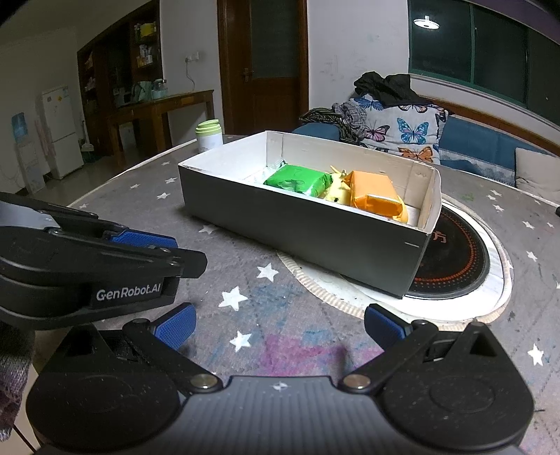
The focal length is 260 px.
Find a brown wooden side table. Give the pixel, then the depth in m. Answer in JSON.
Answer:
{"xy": [164, 108], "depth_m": 1.730}

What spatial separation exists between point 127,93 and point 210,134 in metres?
3.781

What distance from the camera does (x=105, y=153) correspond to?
131.37 inches

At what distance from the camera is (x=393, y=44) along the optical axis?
1.349m

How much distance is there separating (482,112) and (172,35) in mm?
3016

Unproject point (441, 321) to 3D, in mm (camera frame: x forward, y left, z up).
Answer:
(180, -134, -66)

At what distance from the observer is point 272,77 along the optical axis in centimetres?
202.0

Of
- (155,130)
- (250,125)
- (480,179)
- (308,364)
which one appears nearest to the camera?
(308,364)

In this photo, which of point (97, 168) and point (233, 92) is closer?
point (233, 92)

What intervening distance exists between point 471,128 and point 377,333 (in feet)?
6.407

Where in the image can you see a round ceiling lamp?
(426, 23)

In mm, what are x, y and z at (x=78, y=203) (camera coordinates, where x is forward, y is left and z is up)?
(396, 396, 75)

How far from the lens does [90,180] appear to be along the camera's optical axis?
2.603m

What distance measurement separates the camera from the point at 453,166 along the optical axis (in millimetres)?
1424

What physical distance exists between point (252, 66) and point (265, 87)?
0.262 metres

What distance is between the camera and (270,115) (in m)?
2.239

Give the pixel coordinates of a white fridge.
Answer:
(59, 129)

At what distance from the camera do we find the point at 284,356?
167mm

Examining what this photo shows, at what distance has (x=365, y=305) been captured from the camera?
202 millimetres

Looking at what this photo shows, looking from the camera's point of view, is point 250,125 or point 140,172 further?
point 250,125
